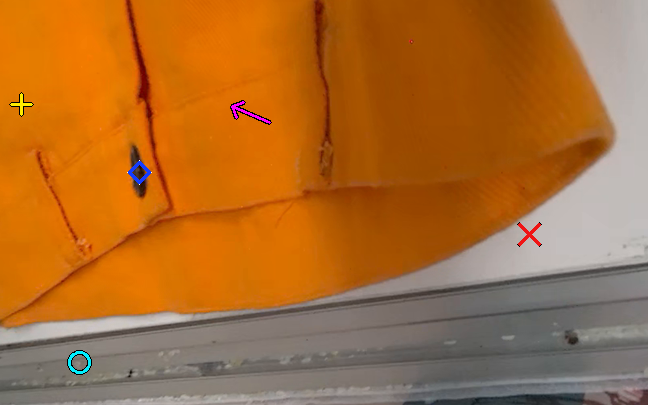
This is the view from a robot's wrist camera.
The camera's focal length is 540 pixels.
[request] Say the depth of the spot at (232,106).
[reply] ~20.0 centimetres
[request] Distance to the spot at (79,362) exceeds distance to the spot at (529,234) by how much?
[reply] ~23.7 centimetres
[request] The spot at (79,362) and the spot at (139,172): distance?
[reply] ~22.1 centimetres
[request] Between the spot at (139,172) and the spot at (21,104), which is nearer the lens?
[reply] the spot at (139,172)
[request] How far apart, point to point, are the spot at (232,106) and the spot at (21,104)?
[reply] ~12.3 centimetres
